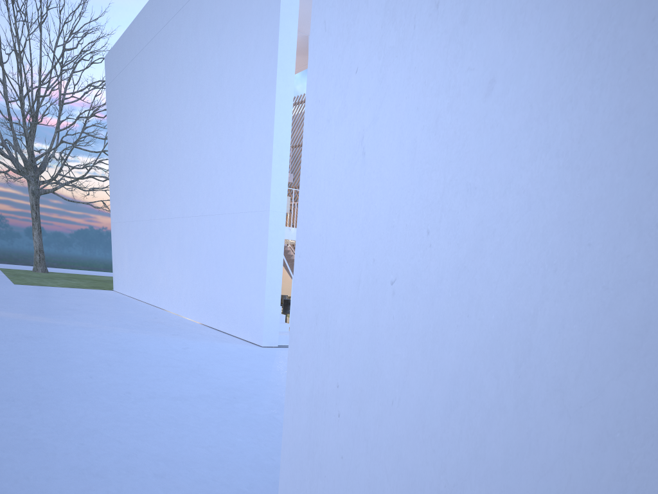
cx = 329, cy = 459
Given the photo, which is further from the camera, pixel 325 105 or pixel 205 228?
pixel 205 228

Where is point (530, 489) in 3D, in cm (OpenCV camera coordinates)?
(29, 4, 76)

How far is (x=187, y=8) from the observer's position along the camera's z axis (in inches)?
262

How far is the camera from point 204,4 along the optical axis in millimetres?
6228

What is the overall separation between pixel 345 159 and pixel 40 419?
231cm

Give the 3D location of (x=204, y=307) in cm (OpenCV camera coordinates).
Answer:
(-171, -209, 724)

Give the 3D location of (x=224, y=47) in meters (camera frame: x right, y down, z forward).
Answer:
(-1.16, -4.58, 5.89)

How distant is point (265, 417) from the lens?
3.18 m

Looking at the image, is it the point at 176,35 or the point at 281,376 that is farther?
the point at 176,35

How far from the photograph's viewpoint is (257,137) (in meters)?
5.46

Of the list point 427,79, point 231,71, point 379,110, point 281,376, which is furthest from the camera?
point 231,71

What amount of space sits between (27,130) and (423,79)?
1857 cm

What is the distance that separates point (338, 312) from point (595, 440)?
2.03 ft

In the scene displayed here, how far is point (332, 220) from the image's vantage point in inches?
43.5

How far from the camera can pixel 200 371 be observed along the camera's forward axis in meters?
4.30

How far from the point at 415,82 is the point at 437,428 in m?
0.57

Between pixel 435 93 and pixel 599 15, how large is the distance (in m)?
0.27

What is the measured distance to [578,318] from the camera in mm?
676

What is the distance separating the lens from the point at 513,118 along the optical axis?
0.72m

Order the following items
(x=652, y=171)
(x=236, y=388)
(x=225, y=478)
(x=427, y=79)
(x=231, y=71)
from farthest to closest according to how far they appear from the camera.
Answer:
(x=231, y=71) → (x=236, y=388) → (x=225, y=478) → (x=427, y=79) → (x=652, y=171)

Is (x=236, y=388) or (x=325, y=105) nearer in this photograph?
(x=325, y=105)

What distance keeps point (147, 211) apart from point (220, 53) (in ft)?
11.7

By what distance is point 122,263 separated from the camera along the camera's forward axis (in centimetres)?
1085
